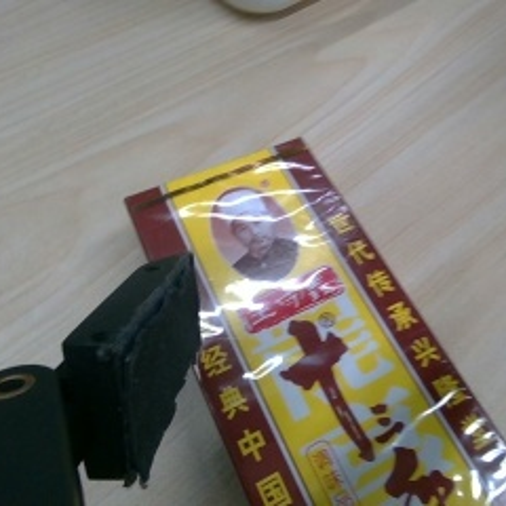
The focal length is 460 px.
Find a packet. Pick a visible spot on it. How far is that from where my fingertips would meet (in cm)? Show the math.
Where the fingertips would meet: at (357, 283), depth ≈ 11.4 cm
Packet: at (353, 422), depth ≈ 10.8 cm
Ahead = object depth - fingertip depth = 10.8 - 11.4 = -0.6 cm
Right of the fingertips ≈ -0.1 cm
Down from the fingertips ≈ 3.3 cm
Total distance = √(ahead² + right² + down²) = √((-0.6)² + (-0.1)² + 3.3²) = 3.4 cm
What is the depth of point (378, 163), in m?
0.180
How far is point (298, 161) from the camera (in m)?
0.146
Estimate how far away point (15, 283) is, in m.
0.144
